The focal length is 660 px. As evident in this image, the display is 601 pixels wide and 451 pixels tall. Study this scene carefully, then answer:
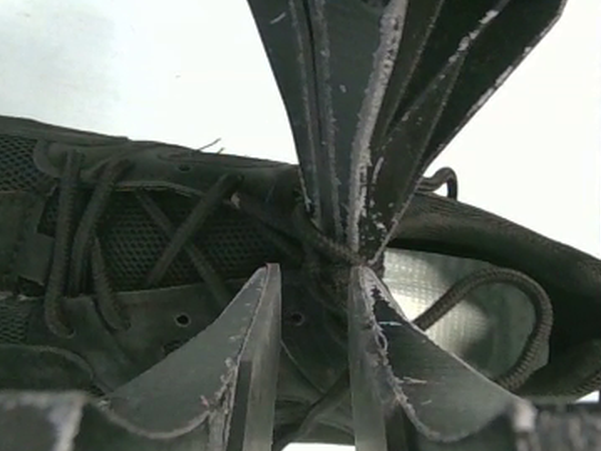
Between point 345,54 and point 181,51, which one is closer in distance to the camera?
point 345,54

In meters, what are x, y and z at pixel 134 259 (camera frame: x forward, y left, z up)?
(0.177, 0.044, -0.009)

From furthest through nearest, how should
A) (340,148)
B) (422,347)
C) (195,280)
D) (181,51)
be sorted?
(181,51), (195,280), (340,148), (422,347)

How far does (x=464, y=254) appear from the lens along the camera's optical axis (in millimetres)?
242

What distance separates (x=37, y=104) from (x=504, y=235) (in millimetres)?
180

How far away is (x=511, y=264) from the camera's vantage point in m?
0.23

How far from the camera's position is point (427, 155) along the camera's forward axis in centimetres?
15.7

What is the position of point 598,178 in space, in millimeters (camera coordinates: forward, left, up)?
(368, -171, 27)

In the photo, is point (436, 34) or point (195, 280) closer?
point (436, 34)

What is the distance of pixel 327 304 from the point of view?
17.3 centimetres

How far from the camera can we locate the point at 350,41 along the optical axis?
11.0 cm

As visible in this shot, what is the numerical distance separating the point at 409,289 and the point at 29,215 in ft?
0.45

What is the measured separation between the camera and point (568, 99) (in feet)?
1.21

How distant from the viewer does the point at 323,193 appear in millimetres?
145

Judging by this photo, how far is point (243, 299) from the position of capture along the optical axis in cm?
12.4

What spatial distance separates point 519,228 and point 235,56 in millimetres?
146

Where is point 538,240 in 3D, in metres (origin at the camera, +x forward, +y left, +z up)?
(0.215, -0.079, -0.005)

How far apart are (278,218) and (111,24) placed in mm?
147

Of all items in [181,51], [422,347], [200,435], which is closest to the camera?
[200,435]

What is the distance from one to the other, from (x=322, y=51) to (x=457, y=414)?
7.1 cm

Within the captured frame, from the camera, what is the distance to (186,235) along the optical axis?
0.556ft

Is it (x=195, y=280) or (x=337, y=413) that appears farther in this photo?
(x=337, y=413)
